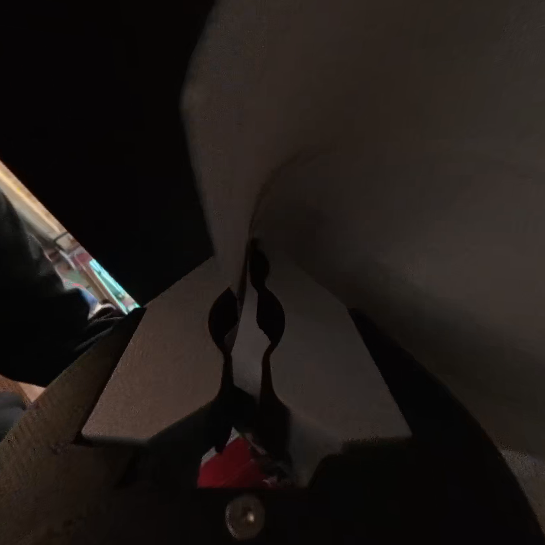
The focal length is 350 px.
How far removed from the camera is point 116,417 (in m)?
0.06

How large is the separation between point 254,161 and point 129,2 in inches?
1.84

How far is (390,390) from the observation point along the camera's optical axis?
75 mm

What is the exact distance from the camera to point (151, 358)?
7.7 centimetres

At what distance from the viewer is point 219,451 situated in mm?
214

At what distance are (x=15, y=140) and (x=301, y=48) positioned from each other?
0.269ft

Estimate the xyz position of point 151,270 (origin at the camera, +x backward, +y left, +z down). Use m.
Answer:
(-0.170, 0.062, -0.001)

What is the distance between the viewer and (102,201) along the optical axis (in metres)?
0.12

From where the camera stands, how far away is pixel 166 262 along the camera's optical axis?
16.9 centimetres

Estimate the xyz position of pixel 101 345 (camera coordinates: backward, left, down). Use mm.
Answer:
(-80, 41, 17)

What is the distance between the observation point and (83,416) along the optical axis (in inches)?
2.53

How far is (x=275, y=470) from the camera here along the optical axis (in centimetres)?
18.5

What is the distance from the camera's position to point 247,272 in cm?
13.1

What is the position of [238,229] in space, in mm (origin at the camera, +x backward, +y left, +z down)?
(-111, 12, -14)
